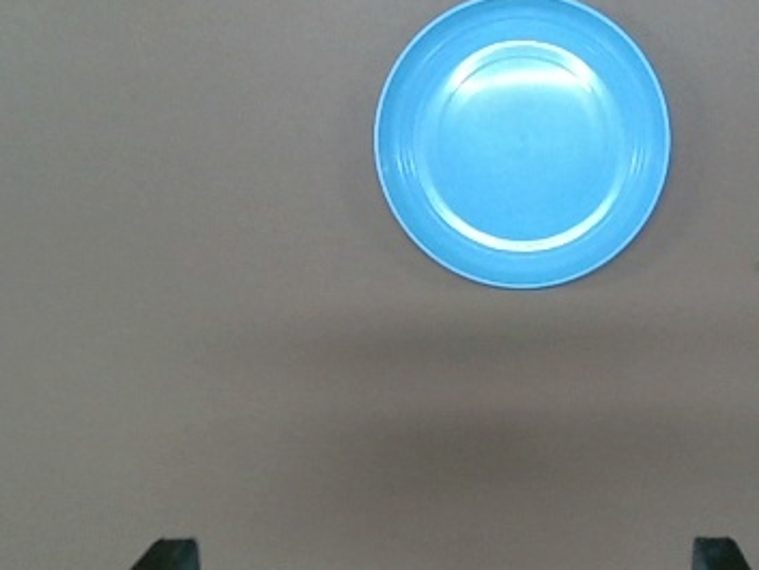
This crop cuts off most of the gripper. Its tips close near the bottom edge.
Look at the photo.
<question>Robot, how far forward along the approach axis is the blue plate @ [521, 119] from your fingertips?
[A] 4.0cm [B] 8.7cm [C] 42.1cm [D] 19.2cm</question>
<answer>[C]</answer>
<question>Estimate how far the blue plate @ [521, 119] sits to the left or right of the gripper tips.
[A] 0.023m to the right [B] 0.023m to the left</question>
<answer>[A]</answer>
